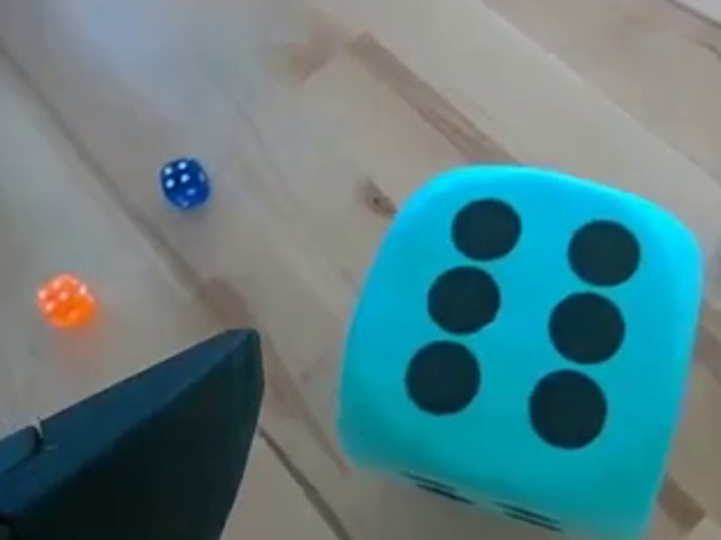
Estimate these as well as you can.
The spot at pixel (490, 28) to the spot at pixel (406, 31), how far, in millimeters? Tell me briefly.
I'd say 36 mm.

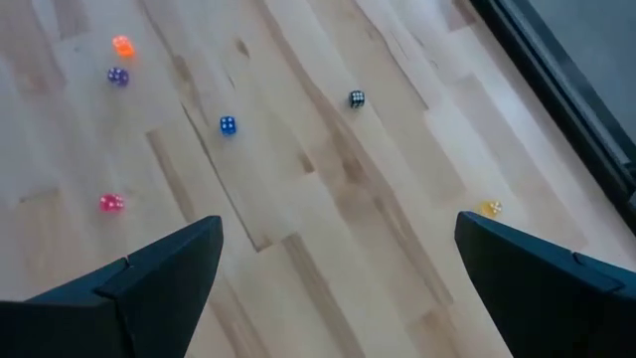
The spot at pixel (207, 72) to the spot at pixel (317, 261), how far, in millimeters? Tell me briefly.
I'd say 223 mm.

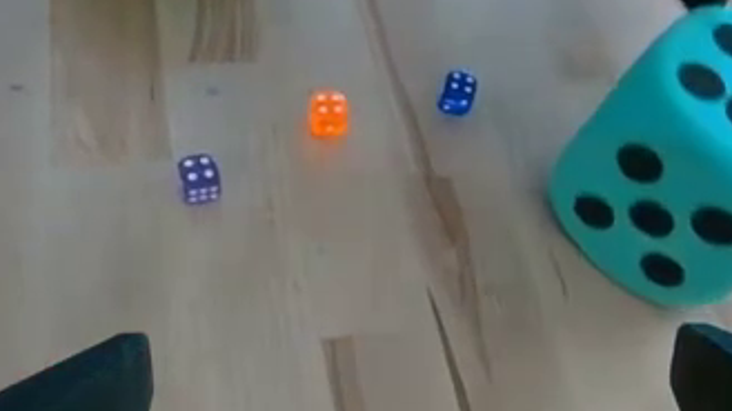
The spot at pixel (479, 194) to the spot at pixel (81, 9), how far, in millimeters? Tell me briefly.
I'd say 186 mm.

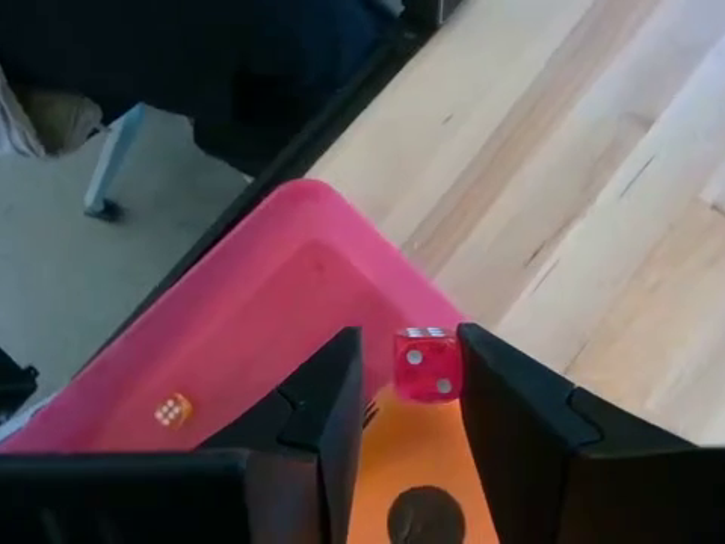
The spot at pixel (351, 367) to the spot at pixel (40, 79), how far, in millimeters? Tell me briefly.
I'd say 700 mm.

